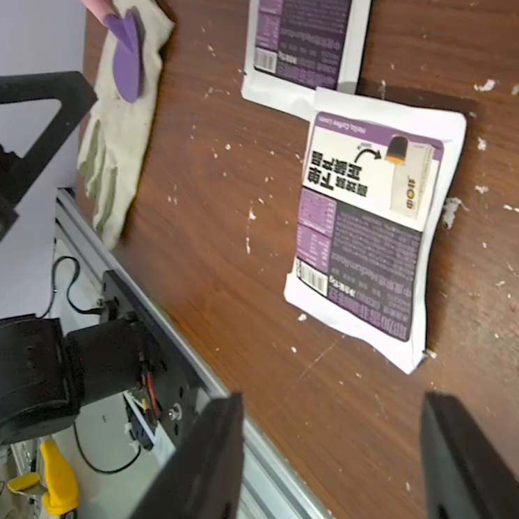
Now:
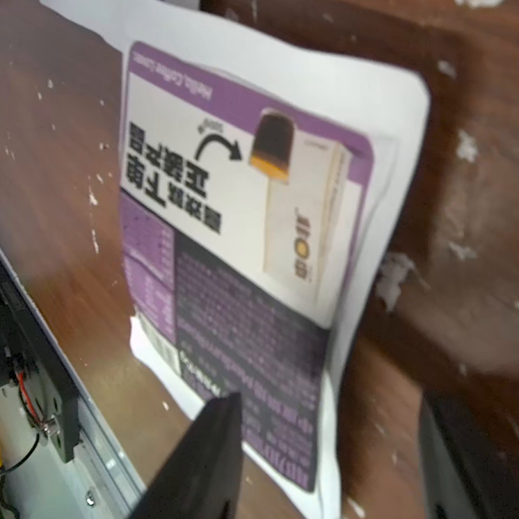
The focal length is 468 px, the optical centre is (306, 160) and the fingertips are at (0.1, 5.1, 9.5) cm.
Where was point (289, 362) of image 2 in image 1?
[400, 256]
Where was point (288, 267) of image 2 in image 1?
[403, 204]
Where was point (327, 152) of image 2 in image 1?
[423, 149]
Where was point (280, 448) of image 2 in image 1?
[391, 314]
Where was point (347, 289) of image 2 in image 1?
[430, 213]
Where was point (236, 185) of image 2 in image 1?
[377, 171]
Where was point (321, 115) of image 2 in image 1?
[420, 134]
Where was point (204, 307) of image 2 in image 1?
[351, 241]
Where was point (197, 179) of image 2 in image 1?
[354, 171]
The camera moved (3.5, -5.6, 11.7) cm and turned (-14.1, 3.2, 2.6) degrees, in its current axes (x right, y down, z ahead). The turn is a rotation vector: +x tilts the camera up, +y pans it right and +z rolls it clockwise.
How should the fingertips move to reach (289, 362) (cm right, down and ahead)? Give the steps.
Same point in image 1: (400, 256)
Lens distortion: small
Without the rotation = (400, 256) rotated by (14.1, -3.2, -2.6) degrees = (373, 136)
Shift in y = 136 - 362 = -226 px
Pixels from centre = 136 - 160 = -24 px
Depth = (focal length * move down - pixels from centre * move ahead) / shift = (468 * (-5.6) - (-24) * 11.7) / (-226) = (-2620.8 - (-280.8)) / (-226) = -2340 / (-226) = 10.4 cm
Right of the camera ≈ -0.4 cm
Down from the camera ≈ 4.2 cm
From the fingertips = (right, down, depth) - fingertips = (-0.4, 4.2, 10.4) - (0.1, 5.1, 9.5) = (-0.5, -0.9, 0.9) cm
Is that point where the fingertips would close? maybe
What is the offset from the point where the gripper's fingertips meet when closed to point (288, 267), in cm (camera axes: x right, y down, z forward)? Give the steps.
Same point in image 1: (403, 204)
Lens distortion: small
Without the rotation = (403, 204) rotated by (14.1, -3.2, -2.6) degrees = (376, 84)
Shift in y = 84 - 267 = -183 px
Pixels from centre = 84 - 160 = -76 px
Depth = (focal length * move down - pixels from centre * move ahead) / shift = (468 * (-5.6) - (-76) * 11.7) / (-183) = (-2620.8 - (-889.2)) / (-183) = -1731.6 / (-183) = 9.5 cm
Right of the camera ≈ -0.4 cm
Down from the camera ≈ 2.0 cm
From the fingertips = (right, down, depth) - fingertips = (-0.4, 2.0, 9.5) - (0.1, 5.1, 9.5) = (-0.5, -3.1, 0.0) cm
Is that point where the fingertips would close? no
